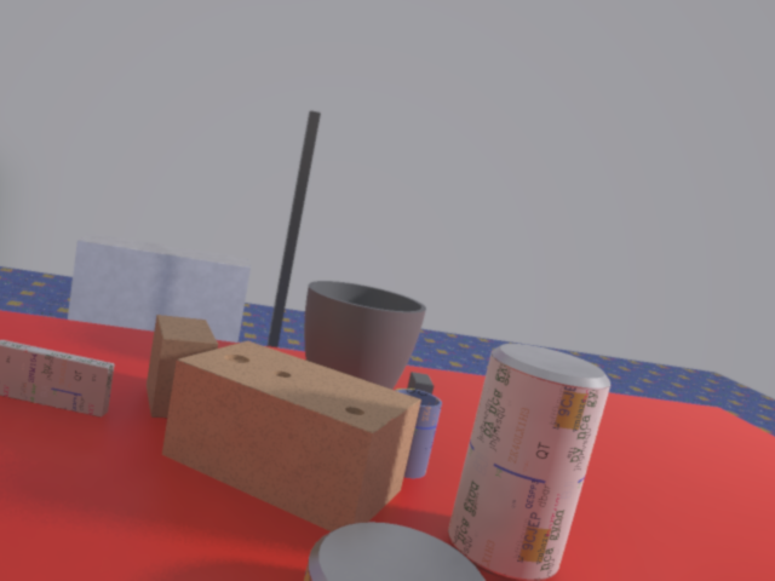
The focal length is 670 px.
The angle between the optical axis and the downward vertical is 81 deg.
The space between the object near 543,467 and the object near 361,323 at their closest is 0.185 meters.
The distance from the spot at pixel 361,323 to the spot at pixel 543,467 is 0.254 meters.
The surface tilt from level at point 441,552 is 0 deg.
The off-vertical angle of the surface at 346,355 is 11 deg.
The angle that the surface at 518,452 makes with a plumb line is 0 deg.
